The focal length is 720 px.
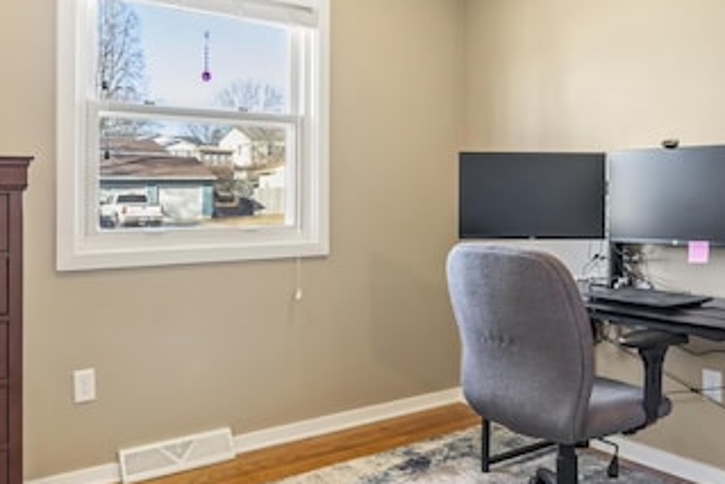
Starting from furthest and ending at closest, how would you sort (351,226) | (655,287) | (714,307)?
(351,226), (655,287), (714,307)

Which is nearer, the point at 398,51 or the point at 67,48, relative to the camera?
the point at 67,48

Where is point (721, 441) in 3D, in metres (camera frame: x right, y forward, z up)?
(1.48, 2.90, -0.82)

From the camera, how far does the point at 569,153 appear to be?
3.28 m

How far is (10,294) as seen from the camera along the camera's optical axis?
7.92ft

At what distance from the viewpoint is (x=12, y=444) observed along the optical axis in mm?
2443

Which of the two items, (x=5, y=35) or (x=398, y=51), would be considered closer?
(x=5, y=35)

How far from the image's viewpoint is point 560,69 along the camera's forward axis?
3488mm

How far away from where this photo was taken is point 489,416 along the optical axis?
98.3 inches

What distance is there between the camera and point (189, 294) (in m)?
3.22

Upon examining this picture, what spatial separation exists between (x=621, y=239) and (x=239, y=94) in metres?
1.86

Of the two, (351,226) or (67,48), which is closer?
(67,48)

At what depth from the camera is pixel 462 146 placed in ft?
13.4

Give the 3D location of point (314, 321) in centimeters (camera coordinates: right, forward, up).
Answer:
(-23, 358, -38)

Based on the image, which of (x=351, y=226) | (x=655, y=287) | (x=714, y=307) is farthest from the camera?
(x=351, y=226)

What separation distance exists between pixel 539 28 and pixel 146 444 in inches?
106

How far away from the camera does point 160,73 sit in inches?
125

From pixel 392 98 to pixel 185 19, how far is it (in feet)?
3.70

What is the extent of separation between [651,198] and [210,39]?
207 centimetres

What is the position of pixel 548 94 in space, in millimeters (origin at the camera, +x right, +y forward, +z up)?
(948, 3555, 751)

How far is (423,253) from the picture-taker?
3.95 metres

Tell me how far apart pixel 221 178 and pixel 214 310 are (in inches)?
23.9

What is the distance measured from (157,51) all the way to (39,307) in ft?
3.84
